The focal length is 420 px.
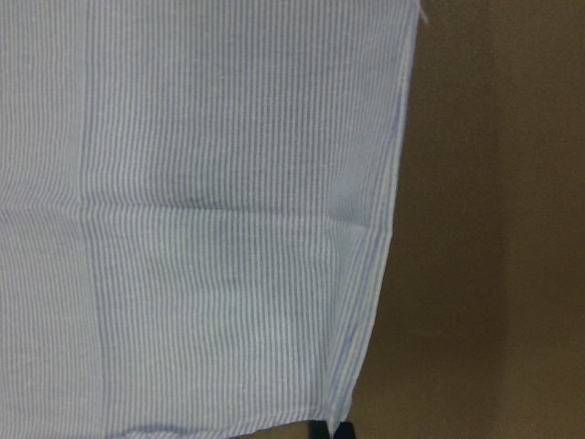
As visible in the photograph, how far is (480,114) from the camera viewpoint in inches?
6.92

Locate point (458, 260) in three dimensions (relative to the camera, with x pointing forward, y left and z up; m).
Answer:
(0.181, -0.071, -0.018)

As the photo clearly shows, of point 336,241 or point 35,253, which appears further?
point 35,253

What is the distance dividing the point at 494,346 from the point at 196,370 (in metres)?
0.135

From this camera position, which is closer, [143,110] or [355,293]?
[355,293]

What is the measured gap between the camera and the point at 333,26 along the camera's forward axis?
0.594 ft

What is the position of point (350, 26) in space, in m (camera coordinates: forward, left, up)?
(0.180, -0.024, 0.082)

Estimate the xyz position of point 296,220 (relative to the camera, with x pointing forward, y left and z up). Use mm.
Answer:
(188, -1, -1)

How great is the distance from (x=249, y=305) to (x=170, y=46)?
0.123m

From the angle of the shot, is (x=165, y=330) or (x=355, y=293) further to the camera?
(x=165, y=330)

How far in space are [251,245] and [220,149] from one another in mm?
46

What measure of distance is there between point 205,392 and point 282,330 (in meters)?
0.049

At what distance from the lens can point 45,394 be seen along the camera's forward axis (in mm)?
214

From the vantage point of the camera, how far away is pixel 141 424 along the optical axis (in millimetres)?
206

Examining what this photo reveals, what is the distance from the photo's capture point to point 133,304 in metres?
0.204

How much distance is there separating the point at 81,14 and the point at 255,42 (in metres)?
0.085

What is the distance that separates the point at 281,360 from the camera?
0.194 m

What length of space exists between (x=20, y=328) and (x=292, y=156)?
0.531ft

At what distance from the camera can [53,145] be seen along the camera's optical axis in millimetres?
202

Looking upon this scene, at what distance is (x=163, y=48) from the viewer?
19.2cm

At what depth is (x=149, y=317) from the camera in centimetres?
20.3
